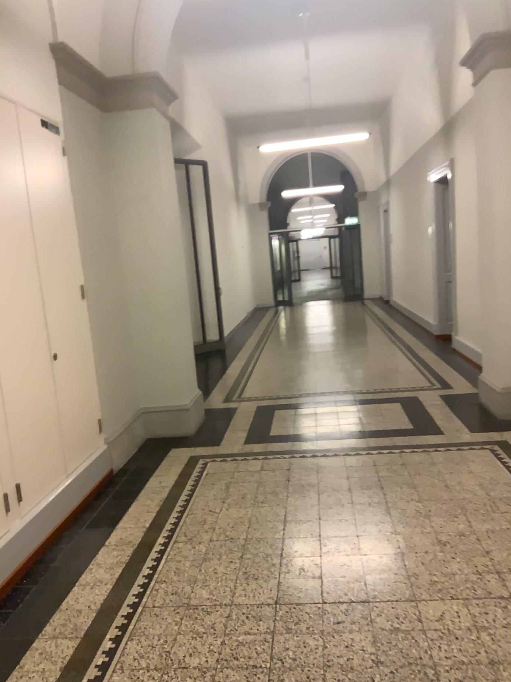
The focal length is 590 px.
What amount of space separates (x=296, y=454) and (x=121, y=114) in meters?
3.03

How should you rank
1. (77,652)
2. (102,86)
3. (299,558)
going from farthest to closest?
(102,86) → (299,558) → (77,652)

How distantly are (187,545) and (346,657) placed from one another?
3.90 feet

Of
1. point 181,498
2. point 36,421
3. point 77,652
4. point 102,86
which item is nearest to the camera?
point 77,652

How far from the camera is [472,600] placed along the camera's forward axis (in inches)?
98.4

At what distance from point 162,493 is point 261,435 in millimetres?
1255

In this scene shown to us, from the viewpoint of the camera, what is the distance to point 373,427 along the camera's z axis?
488cm

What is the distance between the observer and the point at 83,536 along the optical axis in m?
3.34

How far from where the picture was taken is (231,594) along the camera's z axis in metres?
2.67

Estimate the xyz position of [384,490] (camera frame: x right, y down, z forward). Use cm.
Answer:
(81, 93, 368)

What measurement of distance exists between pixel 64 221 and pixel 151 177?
1.34 metres

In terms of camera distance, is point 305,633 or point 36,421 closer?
point 305,633

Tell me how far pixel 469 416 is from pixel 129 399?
9.38ft

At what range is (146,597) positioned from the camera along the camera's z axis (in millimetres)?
2698

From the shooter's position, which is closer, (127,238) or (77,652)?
(77,652)

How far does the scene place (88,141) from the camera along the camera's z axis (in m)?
4.38

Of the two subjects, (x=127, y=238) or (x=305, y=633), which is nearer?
(x=305, y=633)

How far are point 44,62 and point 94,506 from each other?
9.17 ft

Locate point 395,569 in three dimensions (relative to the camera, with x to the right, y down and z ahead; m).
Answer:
(0.66, 1.08, 2.77)

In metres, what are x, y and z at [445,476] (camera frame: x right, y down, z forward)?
(1.23, 0.88, 3.80)

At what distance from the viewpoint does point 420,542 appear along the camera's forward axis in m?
3.00

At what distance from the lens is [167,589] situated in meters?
2.75

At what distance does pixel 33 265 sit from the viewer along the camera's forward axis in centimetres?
334
